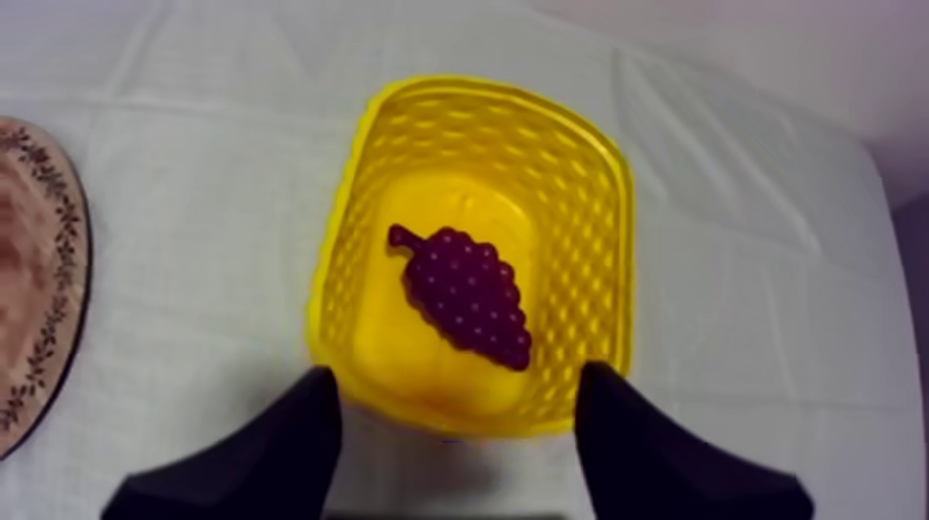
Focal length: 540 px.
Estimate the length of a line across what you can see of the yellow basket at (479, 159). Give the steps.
True size ≈ 18.2 cm
Edge pixels: (329, 222), (631, 298)
Size in the image = √((631 - 329)² + (298 - 222)²) = 311 px
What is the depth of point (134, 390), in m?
0.310
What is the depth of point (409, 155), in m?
0.367
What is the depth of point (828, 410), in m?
0.432
